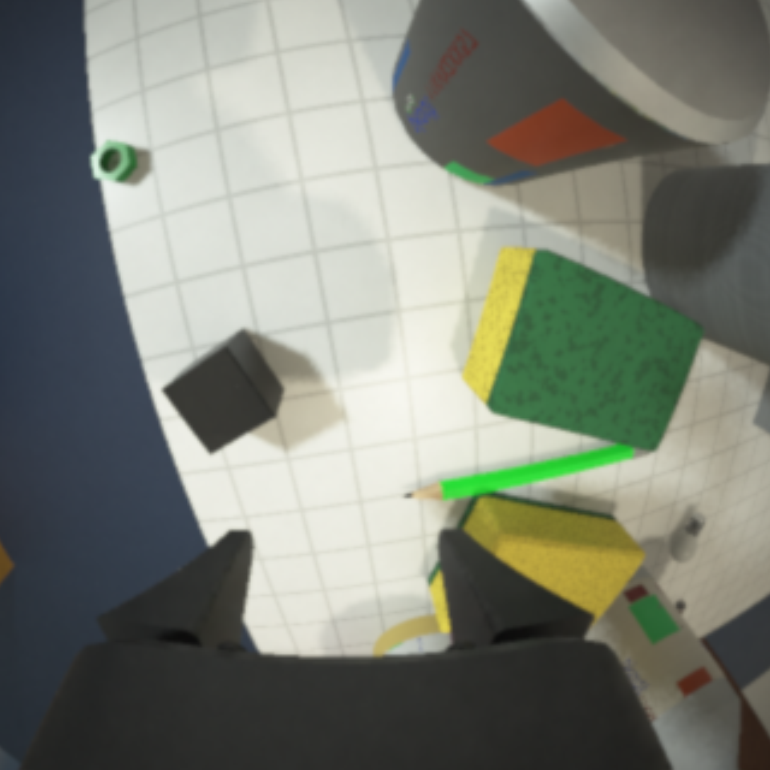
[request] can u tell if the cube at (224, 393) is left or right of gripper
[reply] left
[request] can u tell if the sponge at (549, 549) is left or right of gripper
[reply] right
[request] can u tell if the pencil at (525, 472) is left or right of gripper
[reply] right
